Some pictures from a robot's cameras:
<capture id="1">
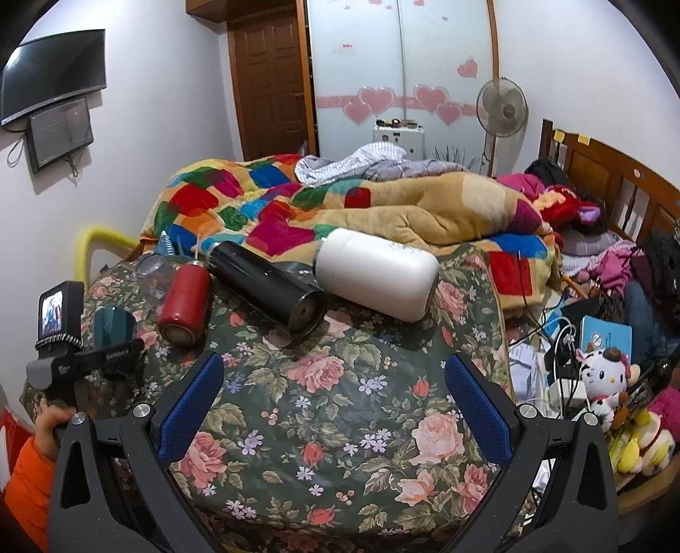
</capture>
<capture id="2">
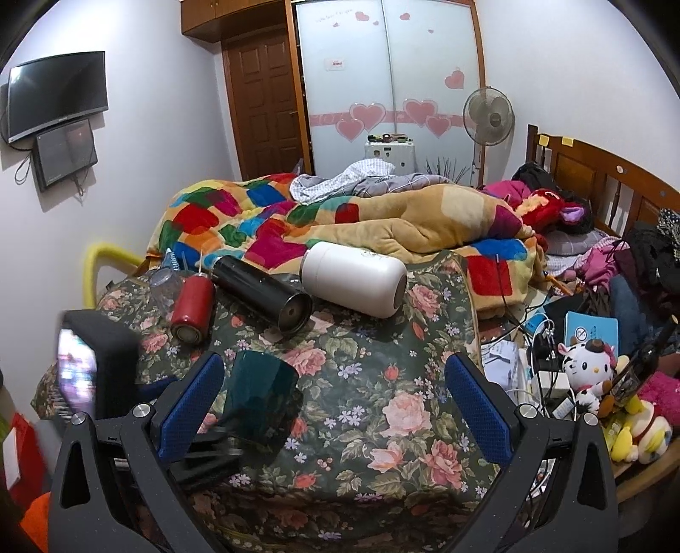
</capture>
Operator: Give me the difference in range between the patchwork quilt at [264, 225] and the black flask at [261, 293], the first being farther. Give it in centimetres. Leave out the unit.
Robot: 46.0
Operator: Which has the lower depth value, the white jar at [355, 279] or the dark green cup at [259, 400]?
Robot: dark green cup
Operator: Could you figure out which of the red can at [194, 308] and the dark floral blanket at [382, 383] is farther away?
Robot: red can
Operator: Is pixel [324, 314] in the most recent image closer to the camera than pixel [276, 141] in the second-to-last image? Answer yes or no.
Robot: yes
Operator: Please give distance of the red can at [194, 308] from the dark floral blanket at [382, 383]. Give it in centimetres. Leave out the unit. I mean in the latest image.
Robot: 27.6
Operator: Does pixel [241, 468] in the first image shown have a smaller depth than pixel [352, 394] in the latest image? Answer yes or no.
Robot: yes
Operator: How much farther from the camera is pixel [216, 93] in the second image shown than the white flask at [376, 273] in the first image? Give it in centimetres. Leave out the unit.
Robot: 181.8
